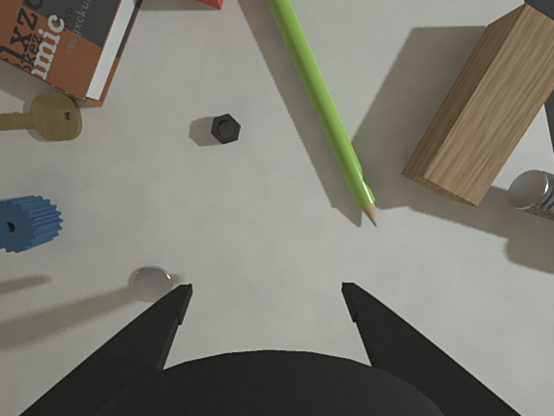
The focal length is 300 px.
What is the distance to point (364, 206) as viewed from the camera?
151mm

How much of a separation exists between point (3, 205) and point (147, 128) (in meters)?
0.075

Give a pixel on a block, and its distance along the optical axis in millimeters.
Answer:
[491, 104], 129 millimeters

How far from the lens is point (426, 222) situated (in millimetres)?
161

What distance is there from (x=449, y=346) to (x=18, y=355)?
0.255m

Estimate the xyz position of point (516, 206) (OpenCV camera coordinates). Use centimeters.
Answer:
(11.2, 0.0, 14.0)

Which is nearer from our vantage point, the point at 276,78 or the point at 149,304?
the point at 276,78

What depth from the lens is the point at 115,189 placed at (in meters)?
0.155

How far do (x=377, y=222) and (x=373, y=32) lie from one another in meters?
0.094

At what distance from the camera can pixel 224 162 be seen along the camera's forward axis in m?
0.153

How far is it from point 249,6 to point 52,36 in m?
0.087

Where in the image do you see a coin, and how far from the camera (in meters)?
(152, 283), 0.162 meters

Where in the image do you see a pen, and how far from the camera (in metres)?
(319, 95), 0.139 metres

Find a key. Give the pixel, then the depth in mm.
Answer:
(42, 118), 145 mm

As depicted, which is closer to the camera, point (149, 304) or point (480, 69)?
point (480, 69)

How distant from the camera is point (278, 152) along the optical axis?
0.501 ft

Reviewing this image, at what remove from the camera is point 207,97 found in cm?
14.7

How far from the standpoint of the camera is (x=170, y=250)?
0.161 metres

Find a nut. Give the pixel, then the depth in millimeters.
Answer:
(217, 126), 144 millimeters

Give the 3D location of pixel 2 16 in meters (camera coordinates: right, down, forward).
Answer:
(-0.117, -0.081, 0.125)

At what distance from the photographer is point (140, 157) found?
152 millimetres

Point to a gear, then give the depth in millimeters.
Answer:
(22, 222), 139 millimeters
